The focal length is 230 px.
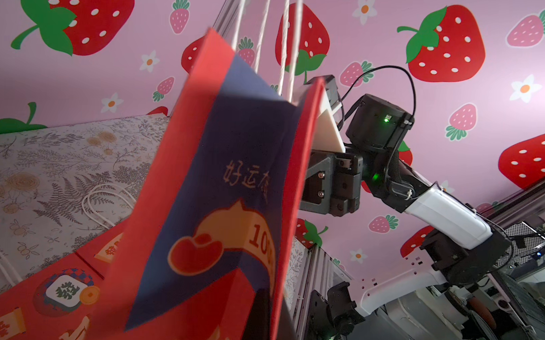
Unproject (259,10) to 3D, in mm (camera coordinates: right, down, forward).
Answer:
(-41, -458, 690)

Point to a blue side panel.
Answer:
(226,176)

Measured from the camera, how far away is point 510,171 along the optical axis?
59.2 centimetres

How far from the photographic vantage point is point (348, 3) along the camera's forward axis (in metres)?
0.605

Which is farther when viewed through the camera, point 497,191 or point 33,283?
point 497,191

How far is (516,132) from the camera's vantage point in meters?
0.564

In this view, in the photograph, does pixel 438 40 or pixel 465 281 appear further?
pixel 438 40

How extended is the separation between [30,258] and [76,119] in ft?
1.079

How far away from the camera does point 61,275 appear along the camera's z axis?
1.147ft

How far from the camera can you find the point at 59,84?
0.461m

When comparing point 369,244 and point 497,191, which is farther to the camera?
point 369,244

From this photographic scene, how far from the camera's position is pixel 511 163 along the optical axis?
0.587 metres

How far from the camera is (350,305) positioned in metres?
0.516

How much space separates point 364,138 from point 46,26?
547mm

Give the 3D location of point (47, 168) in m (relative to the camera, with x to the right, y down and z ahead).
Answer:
(-0.440, -0.003, 0.445)

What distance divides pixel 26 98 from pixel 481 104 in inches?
39.67

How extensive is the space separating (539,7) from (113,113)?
1055mm

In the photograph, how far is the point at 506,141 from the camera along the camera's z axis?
57.6 centimetres
